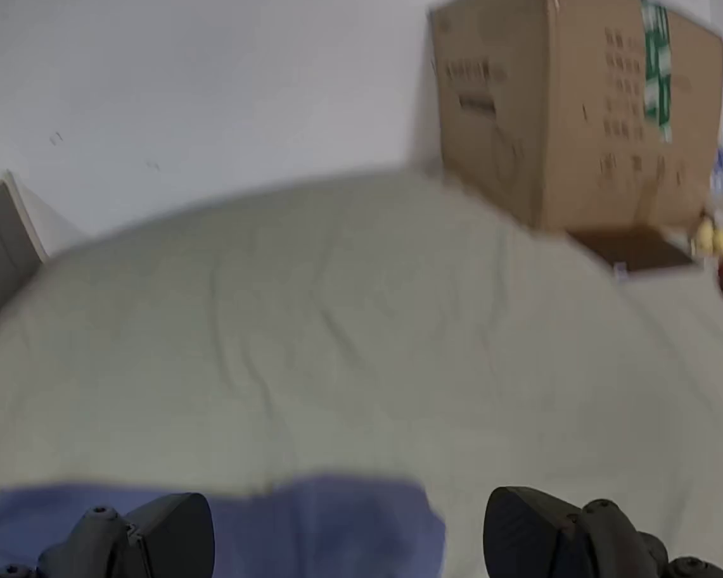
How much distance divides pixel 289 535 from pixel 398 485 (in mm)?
100

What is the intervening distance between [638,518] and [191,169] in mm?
1274

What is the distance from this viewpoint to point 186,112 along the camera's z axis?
0.940 m

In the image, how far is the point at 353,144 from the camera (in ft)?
3.548

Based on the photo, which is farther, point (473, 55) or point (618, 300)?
point (473, 55)

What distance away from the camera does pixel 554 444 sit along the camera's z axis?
28.2cm

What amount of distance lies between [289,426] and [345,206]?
2.033ft

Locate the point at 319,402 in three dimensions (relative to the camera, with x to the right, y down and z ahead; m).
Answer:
(-0.043, 0.117, 0.359)

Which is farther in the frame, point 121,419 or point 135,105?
point 135,105

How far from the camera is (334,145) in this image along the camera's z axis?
3.529 ft

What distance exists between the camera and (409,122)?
1.067m

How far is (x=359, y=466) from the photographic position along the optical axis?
29.1cm

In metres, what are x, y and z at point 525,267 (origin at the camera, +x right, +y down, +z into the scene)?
(0.262, -0.039, 0.542)

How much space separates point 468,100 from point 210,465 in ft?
2.965

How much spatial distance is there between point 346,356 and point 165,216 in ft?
3.151

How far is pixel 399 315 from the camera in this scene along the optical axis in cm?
46.8

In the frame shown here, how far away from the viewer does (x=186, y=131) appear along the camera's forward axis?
97.1cm

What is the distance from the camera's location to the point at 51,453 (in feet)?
1.010

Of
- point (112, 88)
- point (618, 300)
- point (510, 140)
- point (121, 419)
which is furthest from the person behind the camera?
point (112, 88)

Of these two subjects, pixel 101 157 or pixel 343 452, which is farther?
pixel 101 157

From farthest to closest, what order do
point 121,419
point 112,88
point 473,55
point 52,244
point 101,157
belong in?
point 52,244
point 101,157
point 112,88
point 473,55
point 121,419

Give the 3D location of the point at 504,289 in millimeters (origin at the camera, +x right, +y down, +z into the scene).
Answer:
(207, -2, 496)

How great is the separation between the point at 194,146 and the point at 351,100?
0.499m
